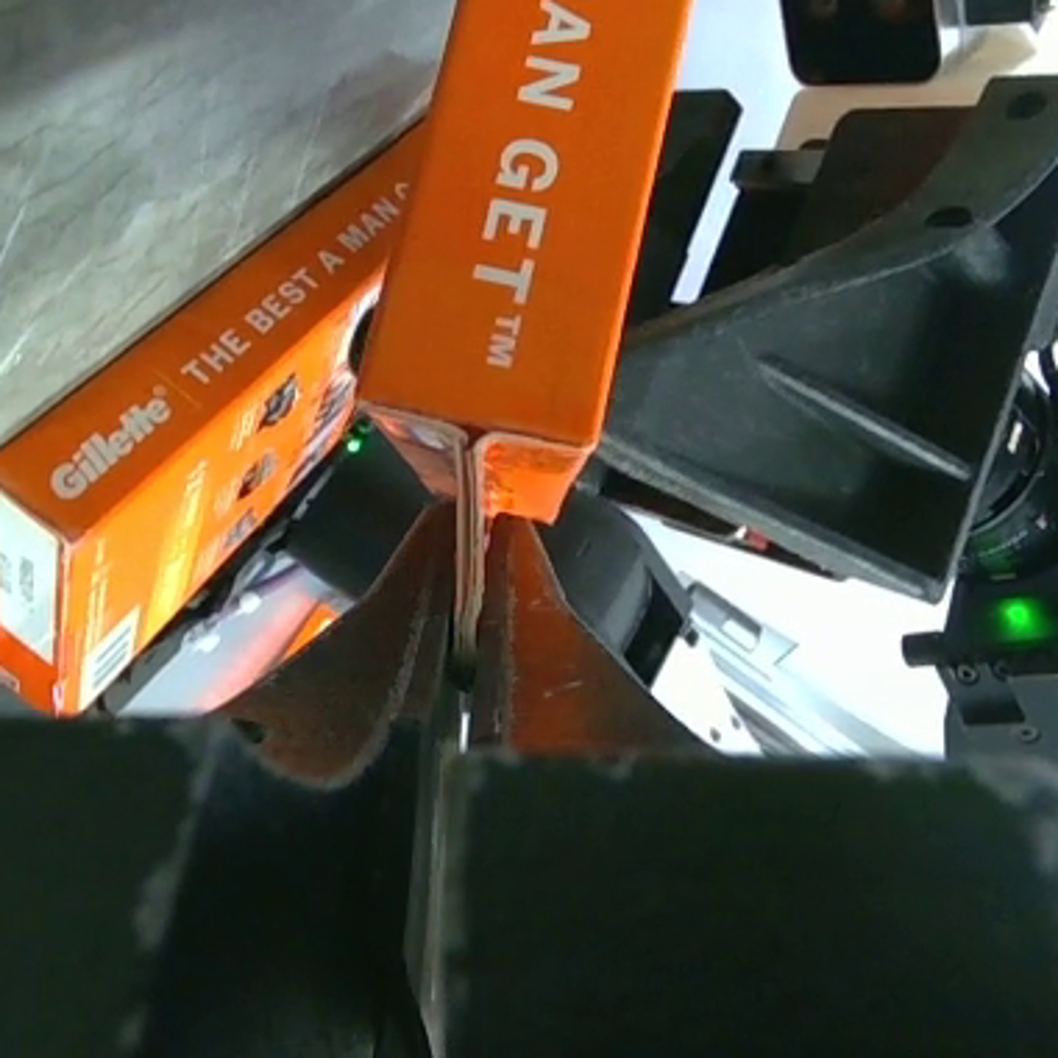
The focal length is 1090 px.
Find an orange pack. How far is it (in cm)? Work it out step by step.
Position in the image: (491, 354)
Opposite edges: (439, 84), (662, 132)
Span in pixels = √((662 - 439)² + (132 - 84)²) = 228 px
Real span ≈ 2.3 cm
Distance = focal length · real span / span in pixels = 1090 · 2.3 / 228 = 11.0 cm
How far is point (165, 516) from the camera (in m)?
0.232
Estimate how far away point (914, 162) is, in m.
0.222
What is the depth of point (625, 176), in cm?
10.8
